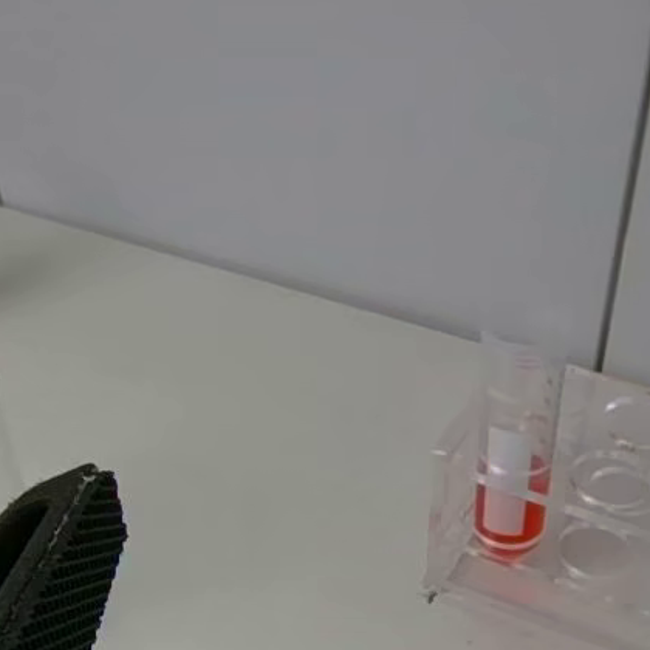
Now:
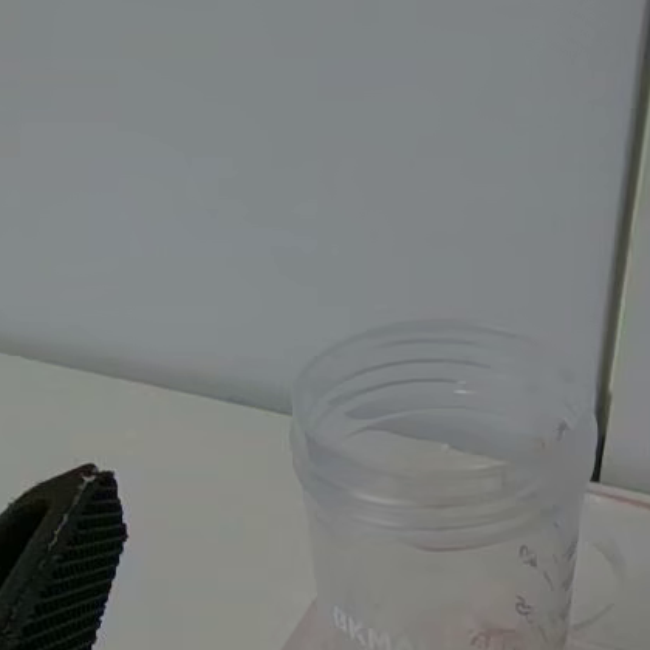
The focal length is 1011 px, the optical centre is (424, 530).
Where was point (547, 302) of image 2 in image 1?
[580, 270]
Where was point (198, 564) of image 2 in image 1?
[387, 397]
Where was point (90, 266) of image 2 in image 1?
[324, 230]
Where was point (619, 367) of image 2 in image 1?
[617, 308]
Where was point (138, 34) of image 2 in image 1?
[374, 114]
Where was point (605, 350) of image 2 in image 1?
[610, 298]
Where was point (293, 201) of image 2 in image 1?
[447, 206]
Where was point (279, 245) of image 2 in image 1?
[437, 228]
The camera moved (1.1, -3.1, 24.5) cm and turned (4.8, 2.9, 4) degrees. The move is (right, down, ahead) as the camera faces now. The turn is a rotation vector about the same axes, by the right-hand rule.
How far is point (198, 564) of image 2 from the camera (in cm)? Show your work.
Match in image 1: (387, 397)
Lens distortion: small
Without the rotation = (387, 397) rotated by (-4.8, -2.9, -4) degrees = (330, 487)
Shift in x = 330 - 198 = 132 px
Pixels from centre = 330 - 424 = -94 px
Depth = (focal length × move right - pixels from centre × move ahead) / shift = (1011 × 1.1 - (-94) × 24.5) / 132 = (1112.1 - (-2303)) / 132 = 3415.1 / 132 = 25.9 cm
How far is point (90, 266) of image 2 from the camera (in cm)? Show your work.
Match in image 1: (324, 230)
Lens distortion: small
Without the rotation = (324, 230) rotated by (-4.8, -2.9, -4) degrees = (257, 328)
Shift in x = 257 - 90 = 167 px
Pixels from centre = 257 - 424 = -167 px
Depth = (focal length × move right - pixels from centre × move ahead) / shift = (1011 × 1.1 - (-167) × 24.5) / 167 = (1112.1 - (-4091.5)) / 167 = 5203.6 / 167 = 31.2 cm
